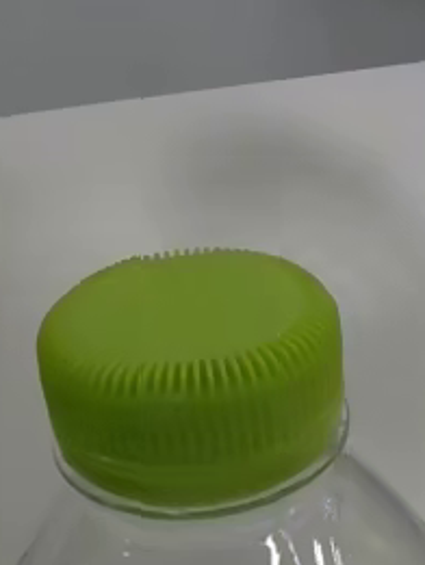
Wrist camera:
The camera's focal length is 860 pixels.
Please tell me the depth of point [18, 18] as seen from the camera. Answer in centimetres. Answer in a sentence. The estimated depth of point [18, 18] from the camera is 166.5 cm.
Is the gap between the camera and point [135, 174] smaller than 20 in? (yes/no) no
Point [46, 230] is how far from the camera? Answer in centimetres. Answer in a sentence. The range from the camera to point [46, 230] is 63.7 cm.
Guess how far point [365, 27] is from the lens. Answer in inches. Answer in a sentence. Measured from the camera, point [365, 27] is 71.4 in away.
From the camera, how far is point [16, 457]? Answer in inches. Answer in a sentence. Point [16, 457] sits 15.4 in from the camera.
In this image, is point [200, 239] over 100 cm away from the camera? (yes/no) no
